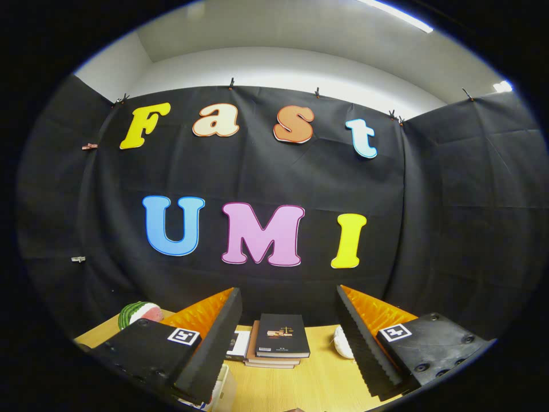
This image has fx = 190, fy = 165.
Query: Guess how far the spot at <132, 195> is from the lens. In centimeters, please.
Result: 75.9
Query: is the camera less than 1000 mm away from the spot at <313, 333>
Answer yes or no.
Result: Yes.
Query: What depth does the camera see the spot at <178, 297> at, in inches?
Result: 29.1
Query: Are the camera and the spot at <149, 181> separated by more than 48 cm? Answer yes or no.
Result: Yes.
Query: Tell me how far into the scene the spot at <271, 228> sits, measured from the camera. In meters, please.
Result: 0.806
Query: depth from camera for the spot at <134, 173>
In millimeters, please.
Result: 765
